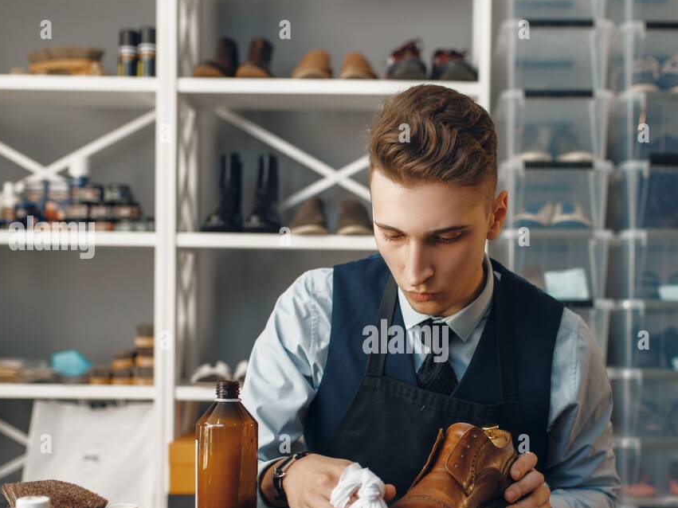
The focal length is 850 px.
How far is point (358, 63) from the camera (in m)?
2.818
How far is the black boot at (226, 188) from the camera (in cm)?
293.0
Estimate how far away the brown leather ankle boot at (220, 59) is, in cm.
285.2
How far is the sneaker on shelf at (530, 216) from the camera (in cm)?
282.0
